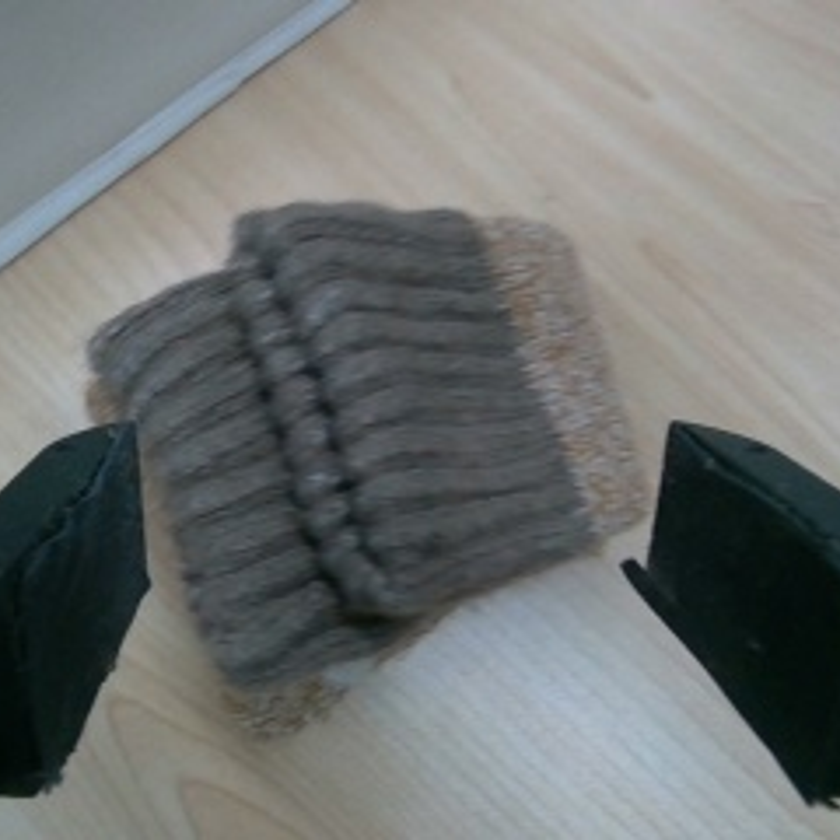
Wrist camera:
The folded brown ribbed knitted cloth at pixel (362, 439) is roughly 8.2 cm across.
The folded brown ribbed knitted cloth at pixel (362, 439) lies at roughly 14.0 cm from the camera.
